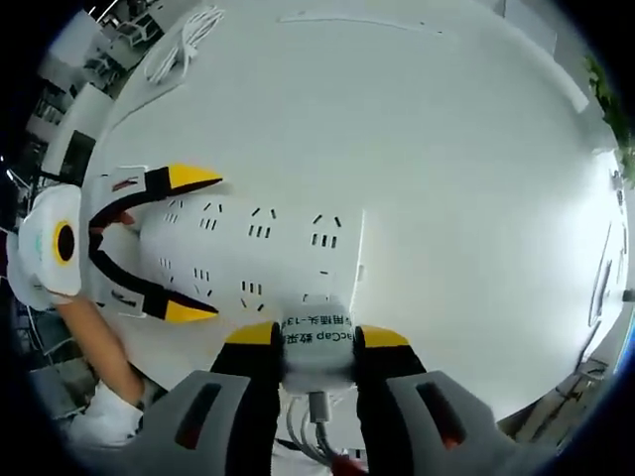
Is the surface at (288, 108) or is the surface at (425, 348) the farther one from the camera?
surface at (288, 108)

How much is the distance from the surface at (425, 348) to the surface at (288, 108)? Answer in centimetres. Just the number.
25.8

distance from camera to the surface at (178, 266)? Answer in centimetres. Just the number.
14.5

What's nearer the camera in this picture, the surface at (439, 334) or the surface at (298, 128)?
surface at (439, 334)

Say the depth of the surface at (219, 184). Answer in centimetres. Just the number.
17.8

How far back from the lens is the surface at (451, 255)? Answer in centimetres. Just the number.
15.2

